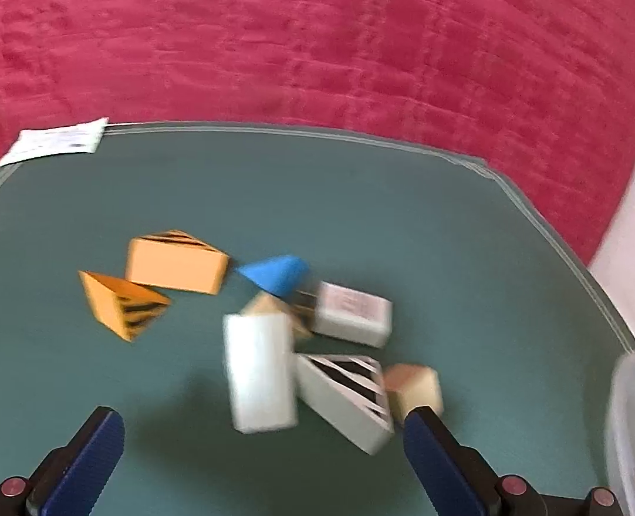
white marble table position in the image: not visible
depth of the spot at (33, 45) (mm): 366
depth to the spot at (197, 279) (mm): 225
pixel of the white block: (261, 370)
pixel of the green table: (205, 511)
